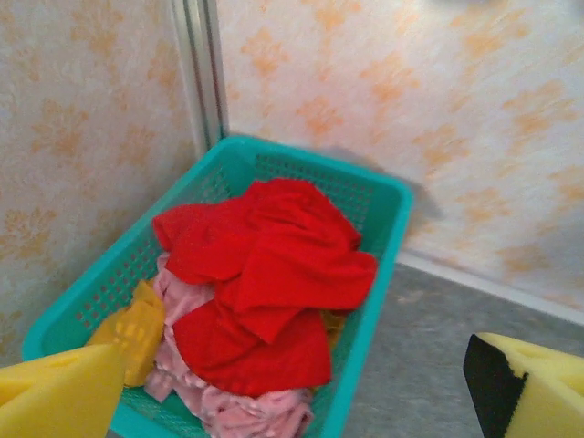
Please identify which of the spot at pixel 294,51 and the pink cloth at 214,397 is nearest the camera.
The pink cloth at 214,397
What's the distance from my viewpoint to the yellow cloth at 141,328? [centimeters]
32.4 cm
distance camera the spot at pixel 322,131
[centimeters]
44.7 cm
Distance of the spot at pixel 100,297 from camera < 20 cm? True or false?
False
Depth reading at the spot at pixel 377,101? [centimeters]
39.2 cm
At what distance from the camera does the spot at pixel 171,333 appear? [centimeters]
32.7 cm
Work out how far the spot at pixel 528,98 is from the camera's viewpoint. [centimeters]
32.9 cm
